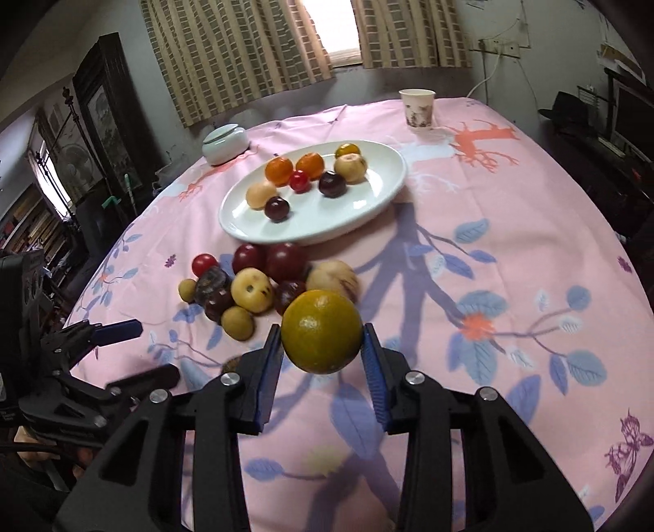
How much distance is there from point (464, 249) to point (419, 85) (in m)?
1.11

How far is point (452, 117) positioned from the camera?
1.456 ft

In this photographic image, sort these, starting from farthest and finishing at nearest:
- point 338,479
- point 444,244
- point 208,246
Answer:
point 208,246
point 444,244
point 338,479

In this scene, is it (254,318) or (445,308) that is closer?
(445,308)

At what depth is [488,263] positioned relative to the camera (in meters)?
0.19

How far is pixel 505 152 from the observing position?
293 millimetres

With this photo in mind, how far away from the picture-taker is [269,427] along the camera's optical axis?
0.482 ft

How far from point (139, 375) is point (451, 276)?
24.4 cm

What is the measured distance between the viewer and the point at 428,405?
0.200ft

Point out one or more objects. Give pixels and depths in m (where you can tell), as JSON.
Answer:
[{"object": "yellow-green citrus", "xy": [321, 331], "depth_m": 0.104}, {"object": "white plate", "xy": [380, 196]}]

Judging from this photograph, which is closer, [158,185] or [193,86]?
[193,86]

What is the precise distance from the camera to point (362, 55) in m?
0.76

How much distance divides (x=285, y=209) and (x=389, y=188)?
127mm

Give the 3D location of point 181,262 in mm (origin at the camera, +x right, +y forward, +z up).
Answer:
(-207, 324, 7)

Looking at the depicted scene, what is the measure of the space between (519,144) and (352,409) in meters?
0.47

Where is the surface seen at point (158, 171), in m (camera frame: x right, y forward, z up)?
(-0.821, 0.985, 0.475)

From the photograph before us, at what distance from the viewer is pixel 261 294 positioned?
0.681 feet

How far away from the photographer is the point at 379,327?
0.18 meters
